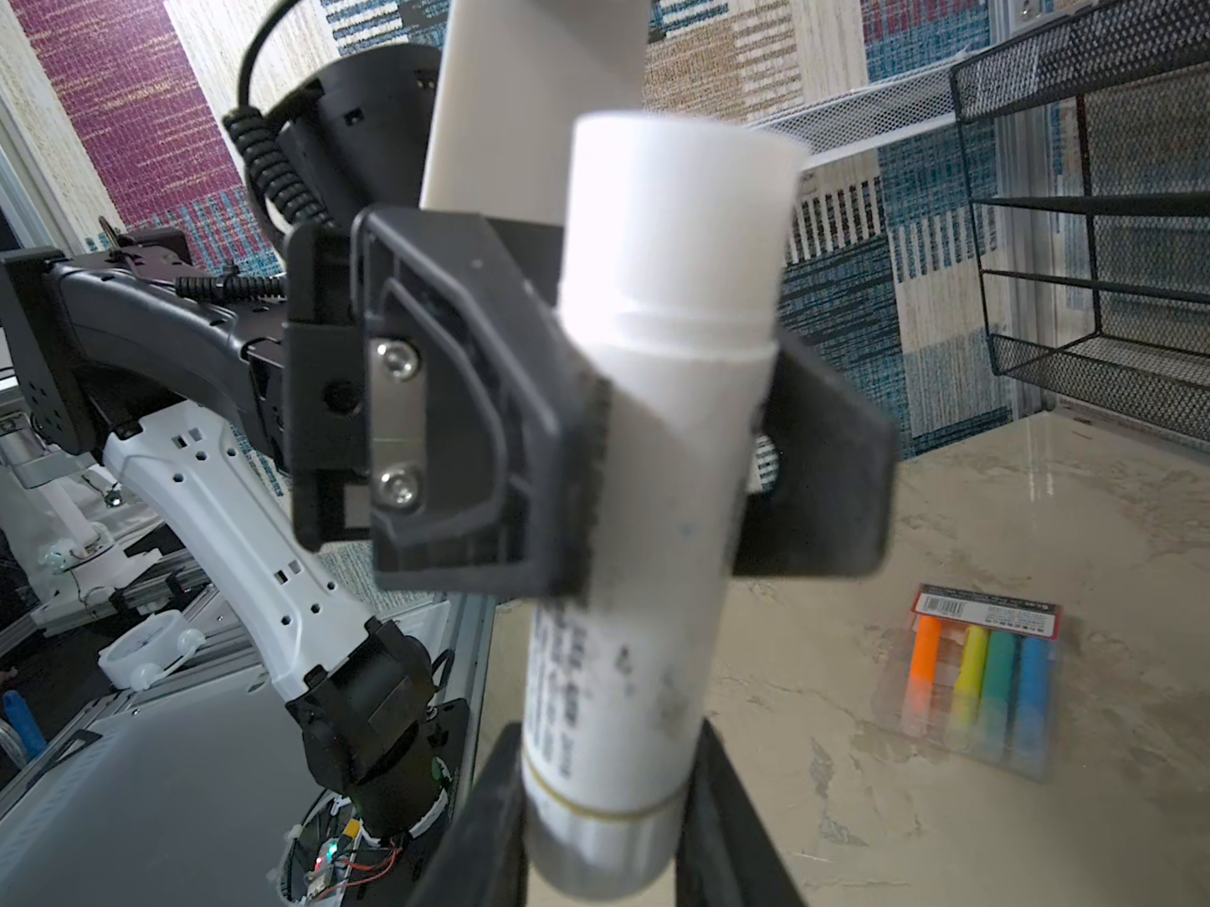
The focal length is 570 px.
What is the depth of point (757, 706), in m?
0.434
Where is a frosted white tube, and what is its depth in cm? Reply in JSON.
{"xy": [684, 188], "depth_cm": 5.1}
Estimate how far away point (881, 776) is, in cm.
35.9
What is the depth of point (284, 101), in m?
0.168
